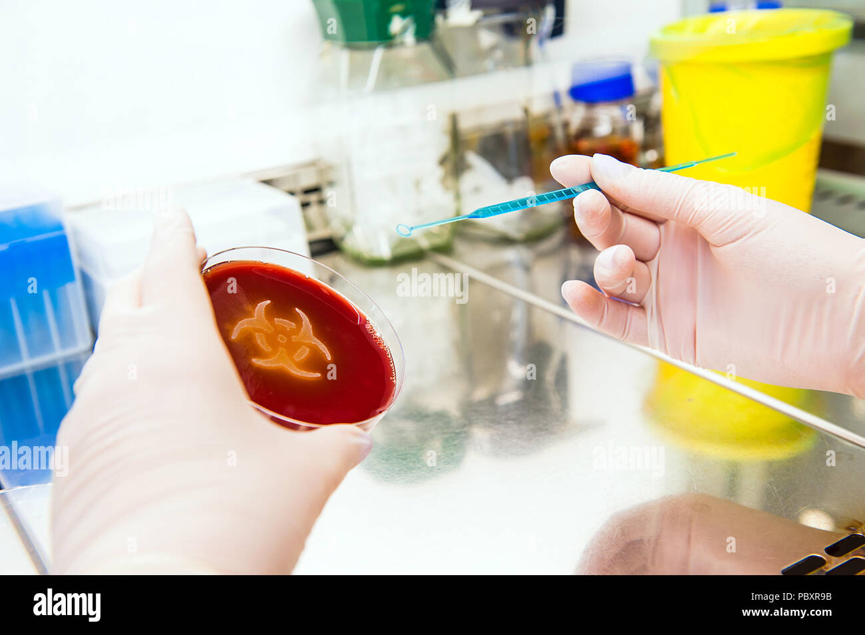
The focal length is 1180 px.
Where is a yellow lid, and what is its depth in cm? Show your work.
Location: (752, 36)
Endpoints: (651, 42), (851, 29)
Size in the image = √((851 − 651)² + (42 − 29)²) = 200 px
Actual size ≈ 16.8 cm
Distance = focal length × actual size ÷ size in the image = 1180 × 16.8 ÷ 200 = 99.1 cm
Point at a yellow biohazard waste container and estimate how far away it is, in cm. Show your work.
Location: (750, 95)
Endpoints: (750, 10), (750, 190)
Size in the image = 190 − 10 = 180 px
Actual size ≈ 15.2 cm
Distance = focal length × actual size ÷ size in the image = 1180 × 15.2 ÷ 180 = 99.6 cm
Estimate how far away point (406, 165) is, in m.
1.079
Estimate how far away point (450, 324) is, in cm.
100.1
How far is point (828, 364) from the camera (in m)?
0.795
